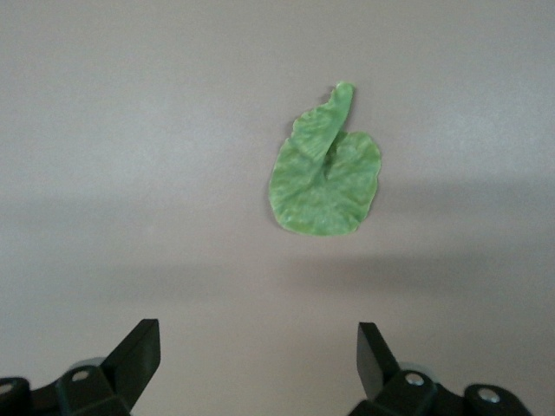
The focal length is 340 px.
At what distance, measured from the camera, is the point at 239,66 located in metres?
0.33

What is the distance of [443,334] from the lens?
0.34 m

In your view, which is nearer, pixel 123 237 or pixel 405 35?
pixel 405 35

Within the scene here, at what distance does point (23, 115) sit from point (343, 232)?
35.1cm

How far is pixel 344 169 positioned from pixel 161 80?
0.20 metres

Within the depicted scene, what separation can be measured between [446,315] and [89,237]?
383 mm

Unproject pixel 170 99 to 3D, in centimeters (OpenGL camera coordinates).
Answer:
(-11.0, 11.2, -33.4)

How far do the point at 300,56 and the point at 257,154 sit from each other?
10.2 centimetres

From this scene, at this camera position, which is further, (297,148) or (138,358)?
(297,148)

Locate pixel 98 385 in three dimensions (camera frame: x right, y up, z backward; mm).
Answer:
(-57, -54, -104)

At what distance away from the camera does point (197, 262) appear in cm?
35.3

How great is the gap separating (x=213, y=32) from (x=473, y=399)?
343 mm

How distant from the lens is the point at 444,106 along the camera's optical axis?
317 millimetres

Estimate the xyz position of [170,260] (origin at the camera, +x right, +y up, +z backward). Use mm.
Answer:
(-116, -52, -355)

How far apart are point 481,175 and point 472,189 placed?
0.62 inches

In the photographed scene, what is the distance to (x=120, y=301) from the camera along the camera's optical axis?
365 millimetres

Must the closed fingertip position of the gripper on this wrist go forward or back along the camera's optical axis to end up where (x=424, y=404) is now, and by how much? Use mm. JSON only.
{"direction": "back", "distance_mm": 69}

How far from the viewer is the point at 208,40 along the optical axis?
32.4cm

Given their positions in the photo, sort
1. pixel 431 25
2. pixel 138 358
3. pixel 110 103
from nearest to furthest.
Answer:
pixel 138 358, pixel 431 25, pixel 110 103

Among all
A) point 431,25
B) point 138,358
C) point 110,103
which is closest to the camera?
point 138,358

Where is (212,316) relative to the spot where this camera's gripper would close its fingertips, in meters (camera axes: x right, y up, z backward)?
(-0.062, -0.050, -0.196)

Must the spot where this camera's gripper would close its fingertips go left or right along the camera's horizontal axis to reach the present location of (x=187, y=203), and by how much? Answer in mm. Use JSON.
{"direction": "left", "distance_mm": 85}

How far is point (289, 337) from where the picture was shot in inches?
14.05

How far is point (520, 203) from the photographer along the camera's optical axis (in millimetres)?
324

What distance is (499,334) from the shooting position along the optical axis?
1.119ft

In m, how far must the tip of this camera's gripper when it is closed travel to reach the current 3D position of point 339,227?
0.19
